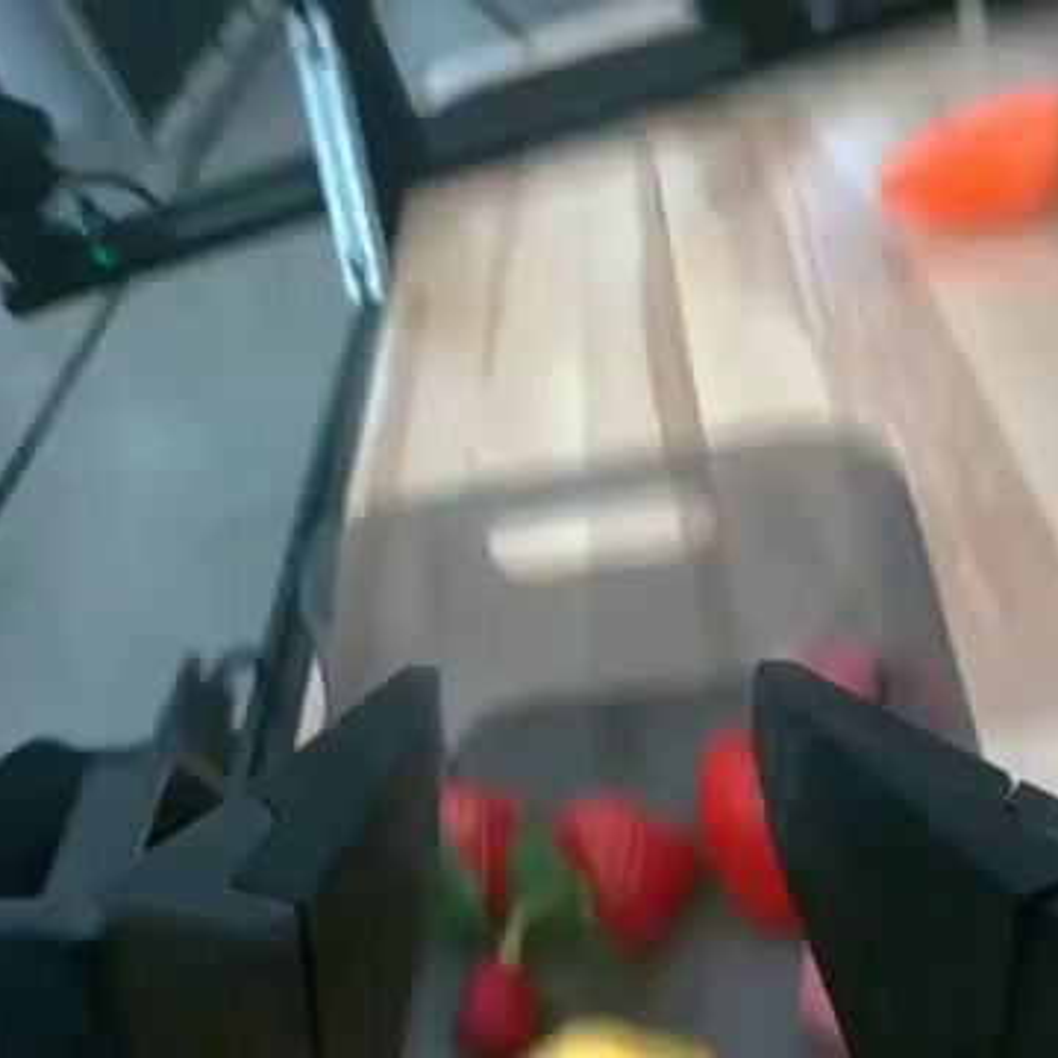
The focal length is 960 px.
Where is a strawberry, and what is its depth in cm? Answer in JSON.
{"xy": [627, 847], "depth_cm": 21.4}
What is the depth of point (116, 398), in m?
2.340
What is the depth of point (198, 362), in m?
2.321
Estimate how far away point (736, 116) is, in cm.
49.2
